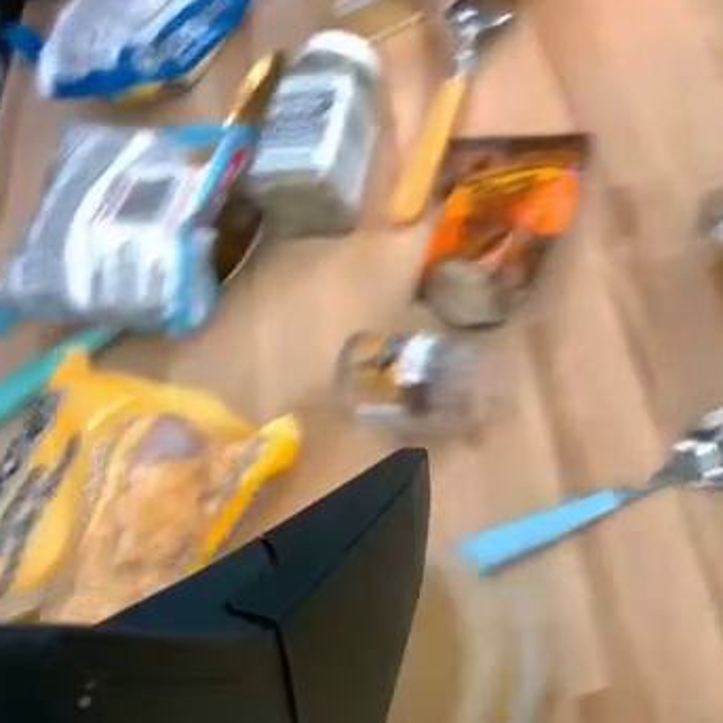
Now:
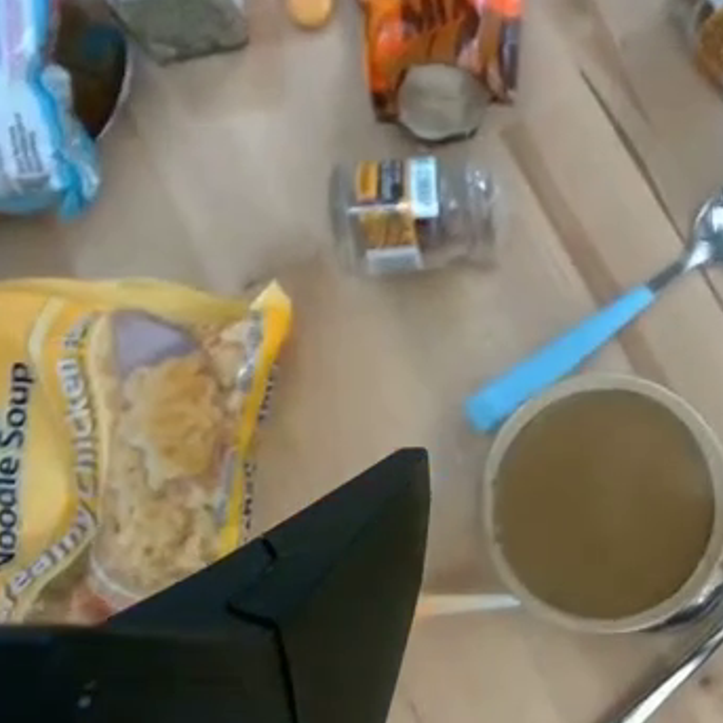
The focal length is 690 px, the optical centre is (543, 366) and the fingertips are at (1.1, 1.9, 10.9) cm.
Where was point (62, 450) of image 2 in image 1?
[69, 512]
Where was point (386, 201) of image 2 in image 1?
[380, 364]
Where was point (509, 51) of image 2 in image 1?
[533, 259]
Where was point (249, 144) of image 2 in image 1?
[328, 307]
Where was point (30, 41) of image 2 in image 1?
[189, 211]
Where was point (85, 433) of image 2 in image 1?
[88, 502]
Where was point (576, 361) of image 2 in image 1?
[530, 544]
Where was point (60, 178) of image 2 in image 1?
[174, 307]
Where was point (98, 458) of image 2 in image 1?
[87, 526]
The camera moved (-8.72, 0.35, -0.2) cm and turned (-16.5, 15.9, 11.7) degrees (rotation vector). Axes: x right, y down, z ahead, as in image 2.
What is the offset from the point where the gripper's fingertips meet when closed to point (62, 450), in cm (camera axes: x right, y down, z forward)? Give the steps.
Match in image 1: (69, 512)
Lens distortion: small
Corrected for the turn = (69, 512) rotated by (16.5, -15.9, -11.7) degrees = (-222, 459)
Shift in x = -222 - 62 = -284 px
Pixels from centre = -222 - 543 = -765 px
Depth = (focal length · move right - pixels from centre · move ahead) / shift = (690 · (-8.72) - (-765) · (-0.2)) / (-284) = (-6016.8 - 153) / (-284) = -6169.8 / (-284) = 21.7 cm
Right of the camera ≈ -15.4 cm
Down from the camera ≈ 2.7 cm
From the fingertips = (right, down, depth) - fingertips = (-15.4, 2.7, 21.7) - (1.1, 1.9, 10.9) = (-16.5, 0.8, 10.8) cm
Between the fingers? no
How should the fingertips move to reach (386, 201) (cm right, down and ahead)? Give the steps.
Match in image 1: (380, 364)
Lens distortion: small
Corrected for the turn = (380, 364) rotated by (16.5, -15.9, -11.7) degrees = (128, 208)
Shift in x = 128 - 386 = -258 px
Pixels from centre = 128 - 543 = -415 px
Depth = (focal length · move right - pixels from centre · move ahead) / shift = (690 · (-8.72) - (-415) · (-0.2)) / (-258) = (-6016.8 - 83) / (-258) = -6099.8 / (-258) = 23.6 cm
Right of the camera = (x - centre x) · depth / focal length = (386 - 543) · 23.6 / 690 = -5.4 cm
Down from the camera = (y - centre y) · depth / focal length = (201 - 366) · 23.6 / 690 = -5.6 cm
From the fingertips = (right, down, depth) - fingertips = (-5.4, -5.6, 23.6) - (1.1, 1.9, 10.9) = (-6.5, -7.5, 12.7) cm
Between the fingers? no
